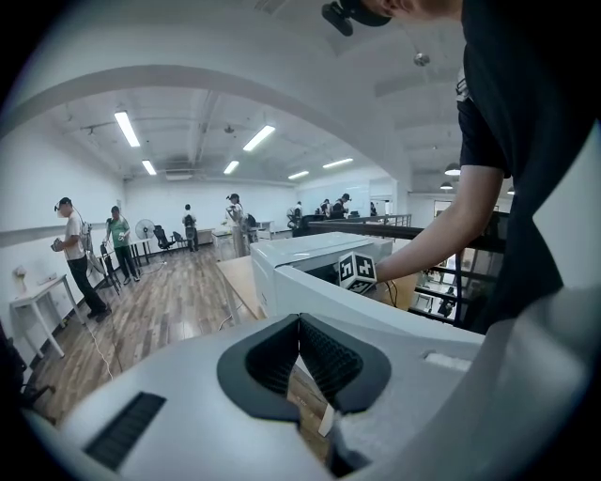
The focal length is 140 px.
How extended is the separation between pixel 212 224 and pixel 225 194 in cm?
125.8

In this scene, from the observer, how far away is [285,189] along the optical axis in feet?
18.611

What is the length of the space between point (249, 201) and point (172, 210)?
2.910 metres

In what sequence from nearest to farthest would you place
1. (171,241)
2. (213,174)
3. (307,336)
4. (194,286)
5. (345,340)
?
1. (345,340)
2. (307,336)
3. (194,286)
4. (171,241)
5. (213,174)

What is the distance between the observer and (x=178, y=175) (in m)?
3.777

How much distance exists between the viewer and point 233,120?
98.83 inches

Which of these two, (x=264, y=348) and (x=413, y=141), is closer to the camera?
(x=264, y=348)

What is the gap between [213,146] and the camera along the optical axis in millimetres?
3370

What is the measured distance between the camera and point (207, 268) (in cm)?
285.8

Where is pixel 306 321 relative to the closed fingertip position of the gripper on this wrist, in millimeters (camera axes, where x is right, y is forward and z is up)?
(-3, -18, -3)

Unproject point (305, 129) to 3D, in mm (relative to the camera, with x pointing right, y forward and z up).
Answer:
(140, 2941, 2744)

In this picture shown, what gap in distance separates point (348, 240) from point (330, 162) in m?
5.022

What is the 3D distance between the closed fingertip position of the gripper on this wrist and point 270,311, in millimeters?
310

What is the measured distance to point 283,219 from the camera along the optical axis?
19.427 ft

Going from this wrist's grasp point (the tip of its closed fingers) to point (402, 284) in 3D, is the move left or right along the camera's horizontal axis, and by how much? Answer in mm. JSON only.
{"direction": "right", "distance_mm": 527}

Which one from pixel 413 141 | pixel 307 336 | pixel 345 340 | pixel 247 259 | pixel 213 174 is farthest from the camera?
pixel 213 174

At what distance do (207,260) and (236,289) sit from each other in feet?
11.194

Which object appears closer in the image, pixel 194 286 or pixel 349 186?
pixel 194 286

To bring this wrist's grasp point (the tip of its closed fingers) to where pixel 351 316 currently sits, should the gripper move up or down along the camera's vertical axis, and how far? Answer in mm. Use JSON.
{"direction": "down", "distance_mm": 32}

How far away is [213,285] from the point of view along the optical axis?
2150 mm

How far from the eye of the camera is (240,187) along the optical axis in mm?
5341

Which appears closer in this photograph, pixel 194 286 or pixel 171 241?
pixel 194 286

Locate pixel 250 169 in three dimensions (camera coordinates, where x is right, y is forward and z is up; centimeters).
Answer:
(-199.7, 518.3, 288.5)

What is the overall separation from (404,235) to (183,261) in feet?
15.052

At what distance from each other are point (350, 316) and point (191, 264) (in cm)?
405.0

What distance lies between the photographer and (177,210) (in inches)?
158.05

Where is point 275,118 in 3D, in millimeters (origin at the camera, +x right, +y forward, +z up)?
(-542, 2563, 2733)
